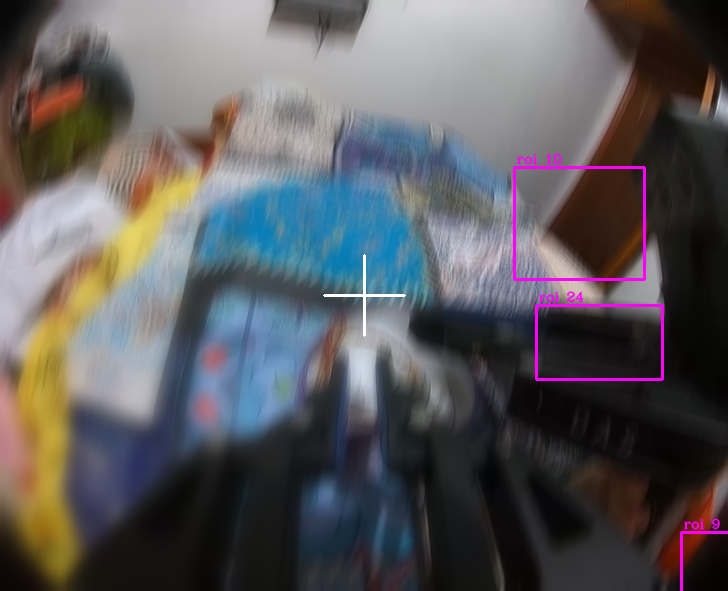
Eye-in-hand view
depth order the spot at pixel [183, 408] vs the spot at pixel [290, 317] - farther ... spot at pixel [290, 317]
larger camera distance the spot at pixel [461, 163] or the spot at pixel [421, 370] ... spot at pixel [461, 163]
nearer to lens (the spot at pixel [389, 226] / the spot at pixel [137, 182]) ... spot at pixel [389, 226]
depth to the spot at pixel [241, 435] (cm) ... 13
